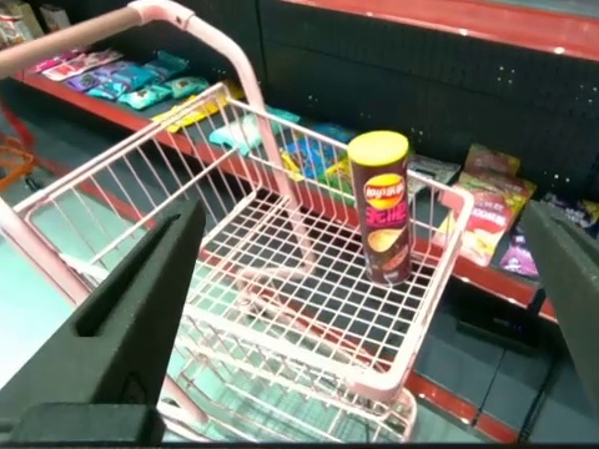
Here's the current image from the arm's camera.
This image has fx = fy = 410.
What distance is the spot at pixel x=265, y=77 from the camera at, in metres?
1.145 m
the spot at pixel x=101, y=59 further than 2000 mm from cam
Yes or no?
no
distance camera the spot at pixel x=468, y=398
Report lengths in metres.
0.906 m
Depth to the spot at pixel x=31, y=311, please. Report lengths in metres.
1.471 m
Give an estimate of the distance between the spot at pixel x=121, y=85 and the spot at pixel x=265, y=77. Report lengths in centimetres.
48.1 cm
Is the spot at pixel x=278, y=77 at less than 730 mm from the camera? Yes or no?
no
